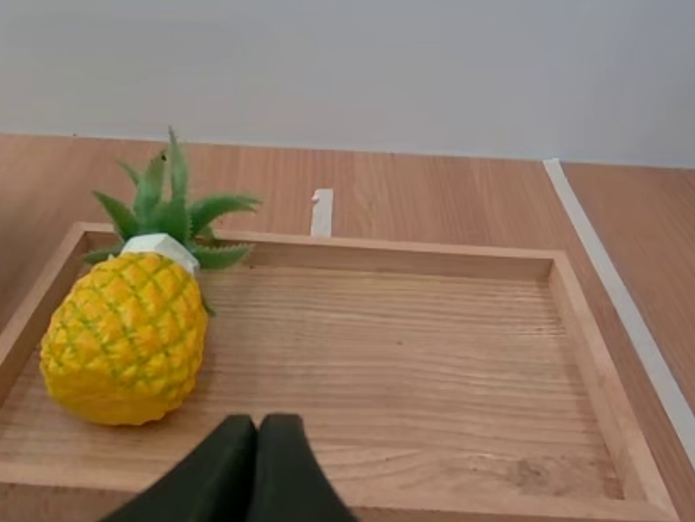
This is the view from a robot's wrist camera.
Q1. Pixel <225, 463> or pixel <182, 189>: which one is farther away from the camera?
A1. pixel <182, 189>

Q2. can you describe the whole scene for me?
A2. a yellow toy pineapple with green leaves sits at the left side of a shallow wooden tray, which is otherwise empty. the tray is on a wood-grain surface with strips of white tape, and there's a plain pale grey wall behind it. dark gripper fingers poke in at the bottom of the view.

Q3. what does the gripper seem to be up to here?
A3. it looks like it's either about to pick up the toy pineapple or has just put it in the wooden tray.

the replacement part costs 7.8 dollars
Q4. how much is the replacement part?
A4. 7.8 dollars

Q5. How far from the camera would you say the wooden tray at pixel <587, 363> is in metres?
A5. 0.294 m

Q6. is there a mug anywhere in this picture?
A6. no, there's no mug in view.

Q7. Which one is less deep in the scene, the toy pineapple at pixel <129, 340> or pixel <500, 233>?
A7. the toy pineapple at pixel <129, 340>

